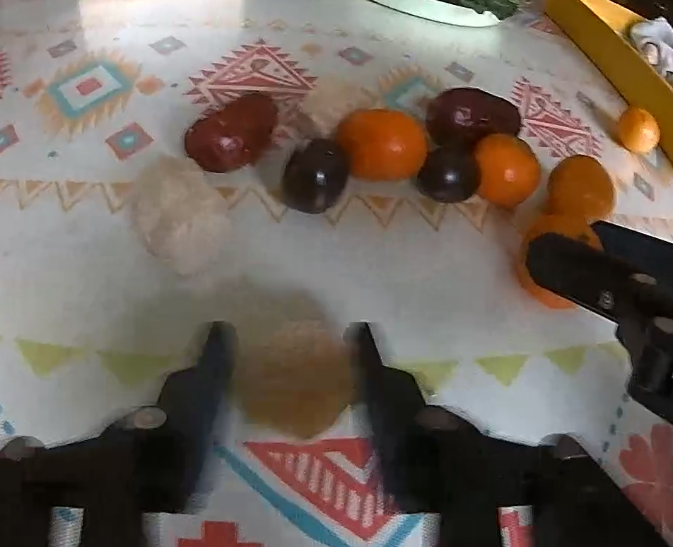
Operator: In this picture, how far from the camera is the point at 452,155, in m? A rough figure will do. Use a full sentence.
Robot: Along the camera's viewing axis, the point at 452,155 is 0.16 m out.
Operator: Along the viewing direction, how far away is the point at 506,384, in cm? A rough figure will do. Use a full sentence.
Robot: The distance between the lens and the point at 506,384 is 14 cm.
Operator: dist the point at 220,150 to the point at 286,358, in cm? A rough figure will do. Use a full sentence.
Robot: Taking depth into account, the point at 220,150 and the point at 286,358 are 8 cm apart.
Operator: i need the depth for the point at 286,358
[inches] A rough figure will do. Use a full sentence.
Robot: The range from the camera to the point at 286,358 is 4 in.
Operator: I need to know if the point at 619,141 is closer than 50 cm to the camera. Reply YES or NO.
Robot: YES
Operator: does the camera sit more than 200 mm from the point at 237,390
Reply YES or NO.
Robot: NO
